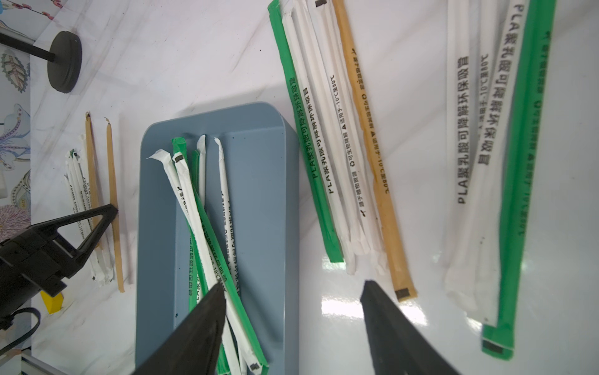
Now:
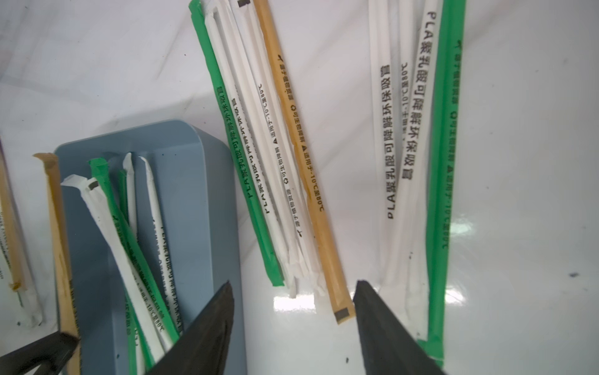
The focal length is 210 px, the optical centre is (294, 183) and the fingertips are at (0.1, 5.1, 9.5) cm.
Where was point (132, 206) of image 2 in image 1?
[202, 182]
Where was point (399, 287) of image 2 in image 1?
[468, 271]
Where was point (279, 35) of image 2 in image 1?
[353, 30]
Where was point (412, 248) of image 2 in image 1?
[484, 234]
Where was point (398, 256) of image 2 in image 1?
[469, 239]
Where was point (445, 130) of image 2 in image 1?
[526, 118]
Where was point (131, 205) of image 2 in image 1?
[201, 180]
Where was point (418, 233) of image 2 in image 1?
[491, 219]
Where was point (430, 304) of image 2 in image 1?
[502, 291]
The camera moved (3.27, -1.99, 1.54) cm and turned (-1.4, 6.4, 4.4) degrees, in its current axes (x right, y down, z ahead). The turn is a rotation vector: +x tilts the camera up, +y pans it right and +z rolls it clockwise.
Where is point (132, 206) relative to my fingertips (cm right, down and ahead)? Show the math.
Same point in image 1: (202, 182)
Lens distortion: small
Corrected for the turn = (202, 182) rotated by (1.4, -6.4, -4.4) degrees = (173, 185)
Parallax in x = 173 − 132 = 41 px
Pixels from centre = 173 − 294 = -121 px
Depth = (focal length × move right − pixels from centre × move ahead) / parallax = (210 × 3.27 − (-121) × 1.54) / 41 = (686.7 − (-186.34)) / 41 = 873.04 / 41 = 21.3 cm
Right of the camera = (x − centre x) × depth / focal length = (132 − 294) × 21.3 / 210 = -16.4 cm
Down from the camera = (y − centre y) × depth / focal length = (206 − 183) × 21.3 / 210 = 2.3 cm
From the fingertips = (right, down, depth) − fingertips = (-16.4, 2.3, 21.3) − (0.1, 5.1, 9.5) = (-16.5, -2.8, 11.8) cm
Between the fingers? no
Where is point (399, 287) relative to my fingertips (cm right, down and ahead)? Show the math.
Same point in image 1: (468, 271)
Lens distortion: small
Corrected for the turn = (468, 271) rotated by (1.4, -6.4, -4.4) degrees = (436, 247)
Parallax in y = 247 − 287 = -40 px
Pixels from centre = 247 − 183 = 64 px
Depth = (focal length × move down − pixels from centre × move ahead) / parallax = (210 × (-1.99) − 64 × 1.54) / (-40) = (-417.9 − 98.56) / (-40) = -516.46 / (-40) = 12.9 cm
Right of the camera ≈ 6.5 cm
Down from the camera ≈ 6.0 cm
From the fingertips = (right, down, depth) − fingertips = (6.5, 6.0, 12.9) − (0.1, 5.1, 9.5) = (6.4, 0.9, 3.4) cm
Between the fingers? no
